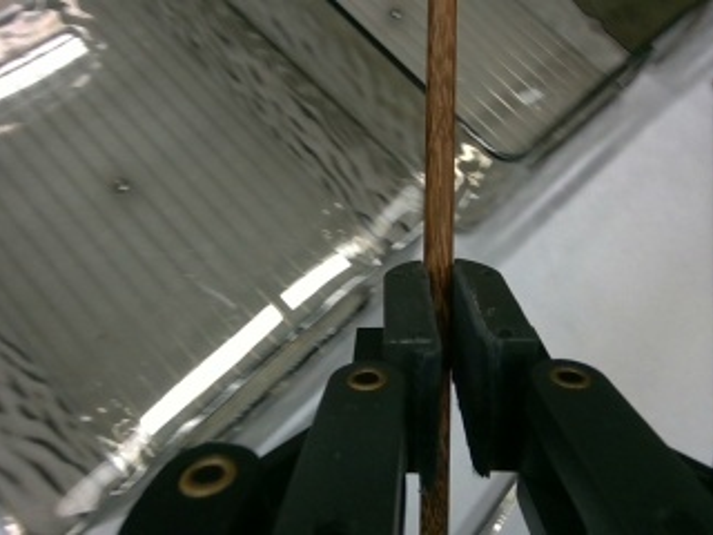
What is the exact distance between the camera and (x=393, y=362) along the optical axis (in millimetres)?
73

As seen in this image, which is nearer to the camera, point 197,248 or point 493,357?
point 493,357

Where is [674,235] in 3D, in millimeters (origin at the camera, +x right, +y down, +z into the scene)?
(174, -18, 250)

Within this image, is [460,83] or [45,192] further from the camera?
[460,83]

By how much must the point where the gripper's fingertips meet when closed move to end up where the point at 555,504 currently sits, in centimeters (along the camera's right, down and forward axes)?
(0.6, 2.3, -5.2)

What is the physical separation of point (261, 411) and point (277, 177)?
0.376 ft

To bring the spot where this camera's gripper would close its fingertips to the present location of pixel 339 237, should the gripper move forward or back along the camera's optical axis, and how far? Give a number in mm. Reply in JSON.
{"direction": "forward", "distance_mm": 129}

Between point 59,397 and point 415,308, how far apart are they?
0.194 m

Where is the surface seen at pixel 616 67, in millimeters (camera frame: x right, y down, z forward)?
(160, -123, 284)

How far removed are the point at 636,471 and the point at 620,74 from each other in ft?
0.998

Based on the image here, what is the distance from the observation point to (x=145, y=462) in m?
0.206

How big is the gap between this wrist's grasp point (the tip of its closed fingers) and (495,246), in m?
0.143

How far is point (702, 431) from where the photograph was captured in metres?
0.216

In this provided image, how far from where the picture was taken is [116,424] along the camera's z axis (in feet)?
0.688

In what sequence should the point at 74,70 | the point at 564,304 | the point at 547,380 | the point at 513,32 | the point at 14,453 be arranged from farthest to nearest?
the point at 513,32 > the point at 74,70 > the point at 564,304 > the point at 14,453 > the point at 547,380

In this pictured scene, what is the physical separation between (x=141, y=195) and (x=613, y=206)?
9.70 inches

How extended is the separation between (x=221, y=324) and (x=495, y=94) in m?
0.195

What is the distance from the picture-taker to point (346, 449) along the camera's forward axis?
5.5 cm

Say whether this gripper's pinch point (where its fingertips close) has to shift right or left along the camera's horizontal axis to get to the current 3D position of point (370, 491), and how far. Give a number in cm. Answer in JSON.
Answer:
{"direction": "left", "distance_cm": 1.8}

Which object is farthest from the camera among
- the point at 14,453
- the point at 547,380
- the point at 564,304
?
the point at 564,304

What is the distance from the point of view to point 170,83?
0.267 metres

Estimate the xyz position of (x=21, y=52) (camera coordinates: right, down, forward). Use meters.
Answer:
(-0.176, -0.114, 0.271)

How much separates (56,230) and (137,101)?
78mm

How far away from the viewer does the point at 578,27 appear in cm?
28.9

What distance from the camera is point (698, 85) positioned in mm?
284

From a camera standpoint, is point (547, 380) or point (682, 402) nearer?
point (547, 380)

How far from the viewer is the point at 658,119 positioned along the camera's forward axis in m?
0.275
